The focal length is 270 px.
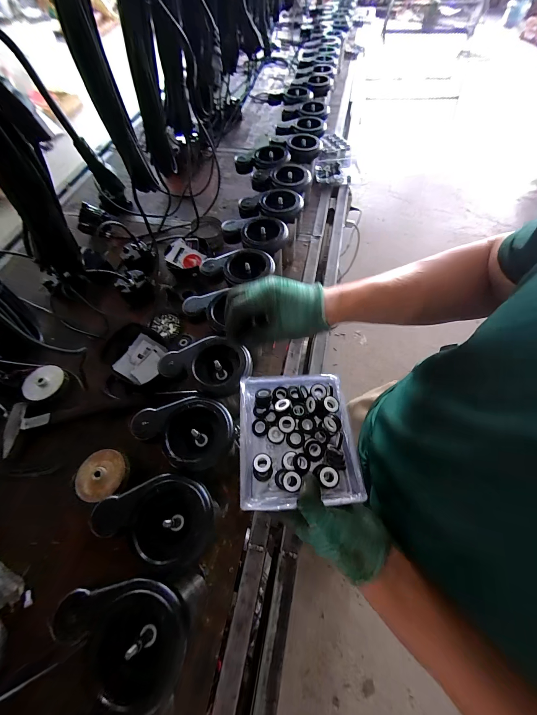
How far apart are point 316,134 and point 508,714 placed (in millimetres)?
1210

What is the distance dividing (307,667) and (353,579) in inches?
45.76

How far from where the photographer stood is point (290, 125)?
0.904m

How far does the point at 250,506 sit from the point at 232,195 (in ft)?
3.651

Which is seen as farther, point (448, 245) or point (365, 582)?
point (448, 245)

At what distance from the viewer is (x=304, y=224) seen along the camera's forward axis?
3.023ft

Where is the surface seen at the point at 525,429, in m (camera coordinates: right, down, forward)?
(0.170, 0.048, 0.180)

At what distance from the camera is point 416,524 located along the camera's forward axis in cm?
28.7

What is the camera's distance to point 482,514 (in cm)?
20.7

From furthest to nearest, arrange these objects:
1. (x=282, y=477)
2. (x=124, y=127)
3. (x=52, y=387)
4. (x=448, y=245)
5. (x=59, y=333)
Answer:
(x=448, y=245), (x=59, y=333), (x=52, y=387), (x=124, y=127), (x=282, y=477)

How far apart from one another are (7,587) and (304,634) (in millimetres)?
1014

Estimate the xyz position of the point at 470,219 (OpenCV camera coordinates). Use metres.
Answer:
(1.516, -1.042, 2.050)

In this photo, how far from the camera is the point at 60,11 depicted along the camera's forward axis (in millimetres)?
350

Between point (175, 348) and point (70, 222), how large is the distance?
0.733 meters

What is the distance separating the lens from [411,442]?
319 mm

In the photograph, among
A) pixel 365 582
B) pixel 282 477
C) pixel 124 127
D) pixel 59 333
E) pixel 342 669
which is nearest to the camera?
pixel 365 582

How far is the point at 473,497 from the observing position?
8.55 inches

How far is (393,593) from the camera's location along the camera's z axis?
26.8 centimetres

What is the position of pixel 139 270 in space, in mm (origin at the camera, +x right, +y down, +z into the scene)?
(-391, -265, 827)

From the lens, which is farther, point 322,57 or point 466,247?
point 322,57

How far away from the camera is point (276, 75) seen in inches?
59.66

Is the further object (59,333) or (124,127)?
(59,333)

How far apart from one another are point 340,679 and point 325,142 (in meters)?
2.054
